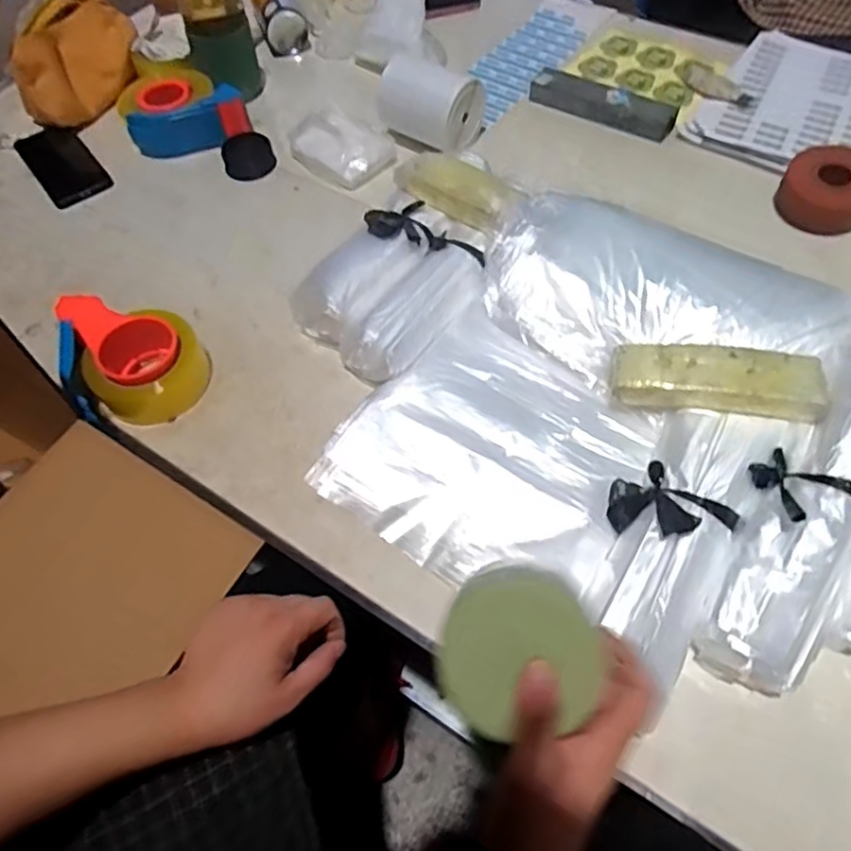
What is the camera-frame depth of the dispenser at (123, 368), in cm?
66.9
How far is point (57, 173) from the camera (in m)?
0.879
